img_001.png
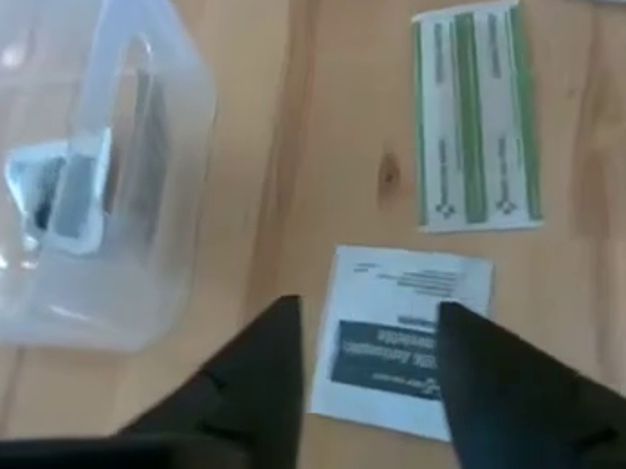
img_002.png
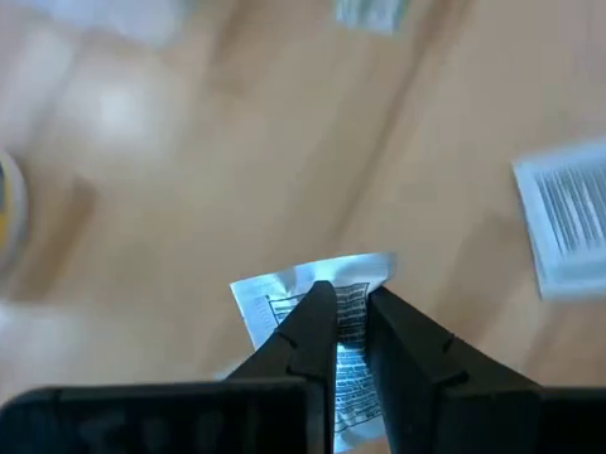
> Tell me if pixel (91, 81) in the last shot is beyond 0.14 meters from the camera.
Yep.
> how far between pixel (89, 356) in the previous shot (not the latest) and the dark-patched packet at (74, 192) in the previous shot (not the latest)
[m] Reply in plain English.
0.092 meters or so.
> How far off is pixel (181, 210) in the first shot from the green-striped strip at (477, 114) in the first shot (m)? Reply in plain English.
0.111 meters or so.
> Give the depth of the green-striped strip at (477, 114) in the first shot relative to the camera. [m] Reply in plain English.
Roughly 0.205 meters from the viewpoint.
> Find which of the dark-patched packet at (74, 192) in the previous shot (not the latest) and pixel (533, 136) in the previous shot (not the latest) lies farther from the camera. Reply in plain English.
That's pixel (533, 136) in the previous shot (not the latest).
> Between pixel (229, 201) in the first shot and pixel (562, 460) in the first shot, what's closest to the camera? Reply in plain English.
That would be pixel (562, 460) in the first shot.
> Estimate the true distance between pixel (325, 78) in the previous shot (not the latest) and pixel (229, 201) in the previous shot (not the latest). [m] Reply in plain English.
They're about 0.061 meters apart.
